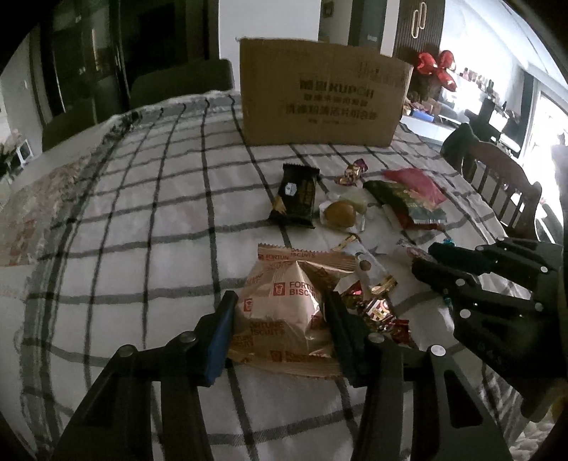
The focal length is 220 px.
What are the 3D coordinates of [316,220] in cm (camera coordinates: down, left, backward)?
(-1.8, -3.1, -19.1)

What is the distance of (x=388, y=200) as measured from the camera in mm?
196

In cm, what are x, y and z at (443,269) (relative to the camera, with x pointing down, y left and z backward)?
(1.9, -11.2, -12.0)

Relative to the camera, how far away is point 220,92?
504 mm

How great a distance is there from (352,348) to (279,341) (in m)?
0.032

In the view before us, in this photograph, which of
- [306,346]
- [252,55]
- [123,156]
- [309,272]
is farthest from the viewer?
[123,156]

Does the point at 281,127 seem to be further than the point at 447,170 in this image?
No

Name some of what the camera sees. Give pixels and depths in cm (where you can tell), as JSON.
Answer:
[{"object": "wooden chair", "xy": [504, 188]}, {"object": "table", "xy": [142, 220], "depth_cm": 18.5}, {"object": "tan biscuit bag", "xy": [284, 312], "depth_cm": 9.4}]

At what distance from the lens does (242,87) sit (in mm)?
205

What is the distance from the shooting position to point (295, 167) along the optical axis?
0.228 meters

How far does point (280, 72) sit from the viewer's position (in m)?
0.193

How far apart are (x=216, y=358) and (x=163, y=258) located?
0.118 meters

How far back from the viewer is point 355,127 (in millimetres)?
267

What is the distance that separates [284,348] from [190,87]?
74.7cm

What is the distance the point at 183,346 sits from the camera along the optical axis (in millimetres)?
67

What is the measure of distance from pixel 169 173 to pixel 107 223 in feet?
0.321

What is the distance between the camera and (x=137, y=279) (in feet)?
0.476
